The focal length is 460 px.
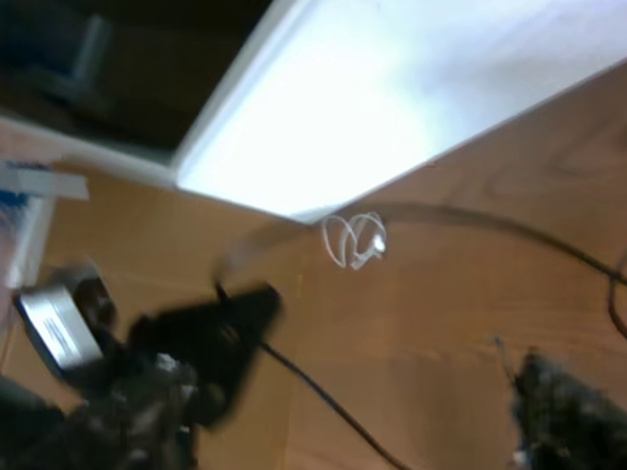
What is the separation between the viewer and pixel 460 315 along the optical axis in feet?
2.252

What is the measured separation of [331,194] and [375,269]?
0.215 metres

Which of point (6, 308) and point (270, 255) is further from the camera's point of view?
point (270, 255)

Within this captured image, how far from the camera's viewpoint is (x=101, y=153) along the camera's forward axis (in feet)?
3.373

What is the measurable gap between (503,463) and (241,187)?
0.740 metres

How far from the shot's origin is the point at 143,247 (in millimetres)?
1025

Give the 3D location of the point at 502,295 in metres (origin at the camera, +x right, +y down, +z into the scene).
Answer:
(0.260, 0.083, 0.626)

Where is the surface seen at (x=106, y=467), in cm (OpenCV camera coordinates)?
(-3.2, 3.6, 7.3)

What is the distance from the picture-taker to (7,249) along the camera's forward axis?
35.81 inches

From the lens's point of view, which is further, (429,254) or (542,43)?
(429,254)

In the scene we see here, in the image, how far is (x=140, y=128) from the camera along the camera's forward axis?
1076 millimetres

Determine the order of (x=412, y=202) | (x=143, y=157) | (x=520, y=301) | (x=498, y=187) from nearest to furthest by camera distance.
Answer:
1. (x=520, y=301)
2. (x=498, y=187)
3. (x=412, y=202)
4. (x=143, y=157)

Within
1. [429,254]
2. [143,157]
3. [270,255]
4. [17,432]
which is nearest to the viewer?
[17,432]

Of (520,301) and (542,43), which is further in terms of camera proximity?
(520,301)

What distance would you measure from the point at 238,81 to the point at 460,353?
1.729 feet

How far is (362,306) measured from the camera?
919 mm

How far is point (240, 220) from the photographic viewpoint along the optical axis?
1144 millimetres

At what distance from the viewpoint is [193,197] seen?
3.608 ft

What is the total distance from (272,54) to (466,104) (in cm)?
28.8

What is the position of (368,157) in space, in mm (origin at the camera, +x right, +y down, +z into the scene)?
(102, -144, 852)

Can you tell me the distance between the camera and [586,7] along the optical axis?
1.587ft

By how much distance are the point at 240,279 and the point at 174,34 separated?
54.6 centimetres

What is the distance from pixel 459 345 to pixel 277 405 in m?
0.563
